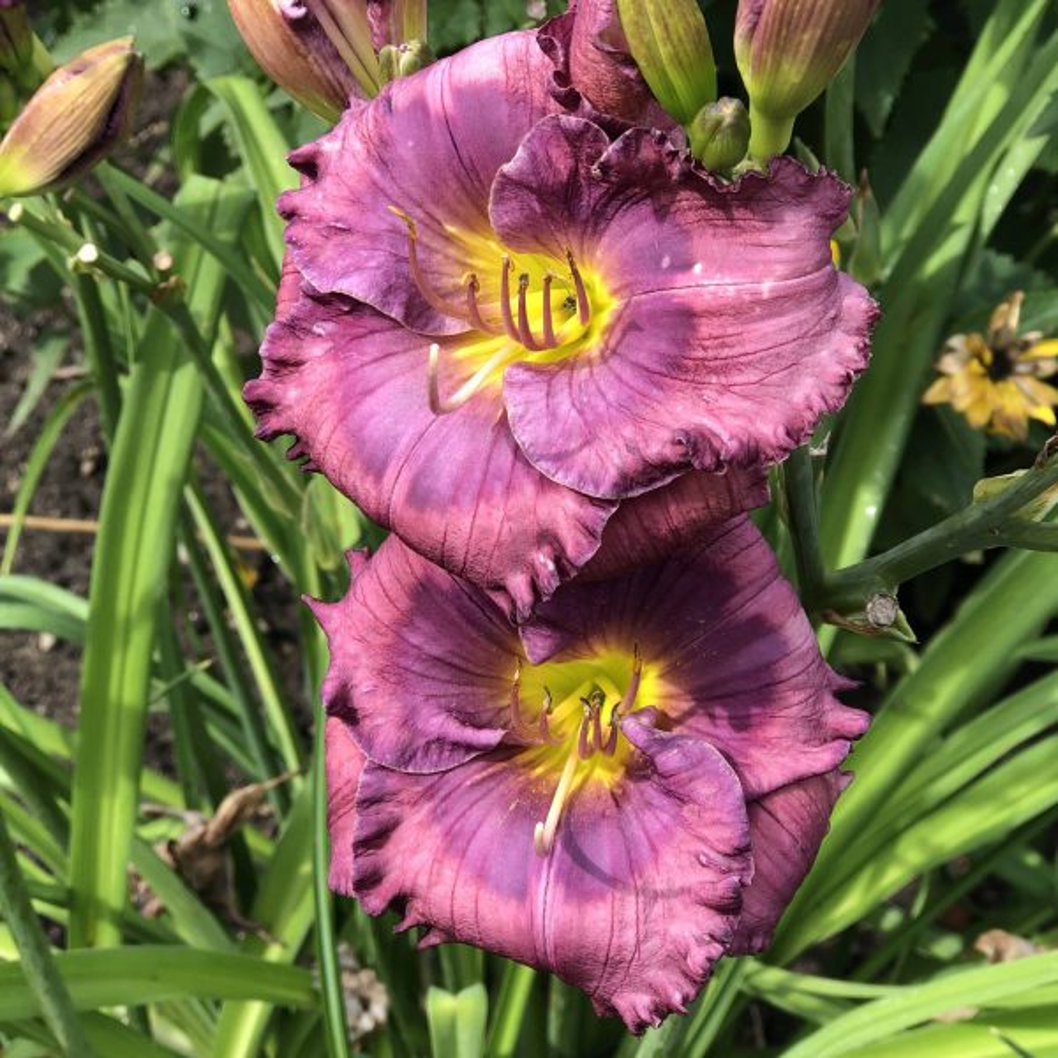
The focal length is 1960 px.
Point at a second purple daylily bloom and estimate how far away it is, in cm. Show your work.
Location: (549, 325)
Edge pixels: (284, 293), (866, 357)
Size in pixels = sqrt((866 - 284)**2 + (357 - 293)**2) = 586 px
Physical size ~ 13.5 cm
Distance from the camera = focal length * physical size / size in pixels = 1960 * 13.5 / 586 = 45.2 cm
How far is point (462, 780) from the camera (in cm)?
50.3
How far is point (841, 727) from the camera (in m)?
0.481
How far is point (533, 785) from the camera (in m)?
0.505
